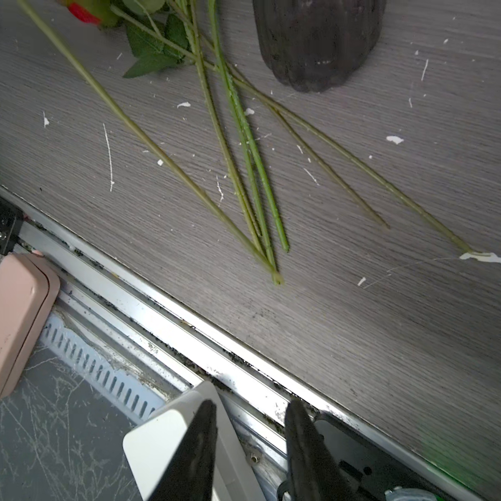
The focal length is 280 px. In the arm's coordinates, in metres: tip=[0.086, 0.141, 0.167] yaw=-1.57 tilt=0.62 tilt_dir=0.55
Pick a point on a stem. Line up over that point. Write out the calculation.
Stem: pixel (252, 249)
Spot straight below the gripper: (315, 323)
Error right in the image ~ -0.059 m
Error up in the image ~ 0.063 m
Image right, in the arm's axes = (cos(yaw), sin(yaw)) = (cos(-1.57), sin(-1.57)) = (0.001, -1.000)
Image up, in the arm's axes = (-sin(yaw), cos(yaw)) = (1.000, 0.001)
Move = error right * image right + error up * image up = -0.059 * (0.001, -1.000) + 0.063 * (1.000, 0.001) = (0.063, 0.059) m
Goal = tip + move = (0.086, 0.141) + (0.063, 0.059) = (0.149, 0.200) m
Length of the move = sqrt(0.063**2 + 0.059**2) = 0.086 m
Lined up to begin with (within 0.02 m)? 0.086 >= 0.02, so no
